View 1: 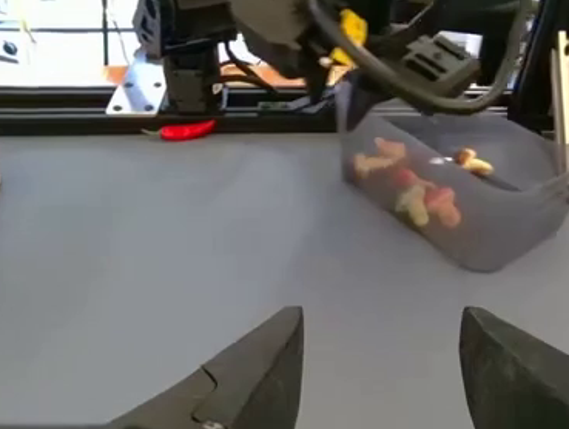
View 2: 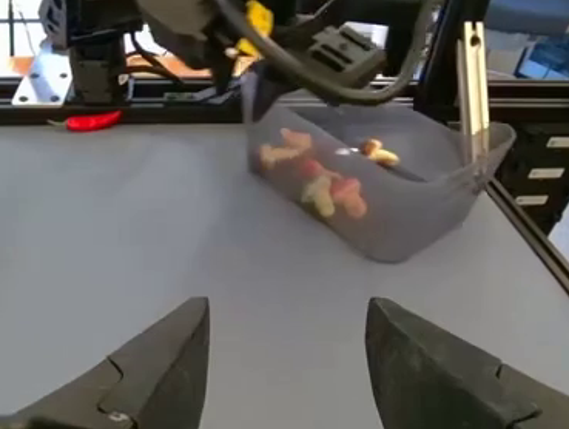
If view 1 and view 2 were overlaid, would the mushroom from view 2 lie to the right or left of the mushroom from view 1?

left

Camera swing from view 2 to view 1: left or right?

left

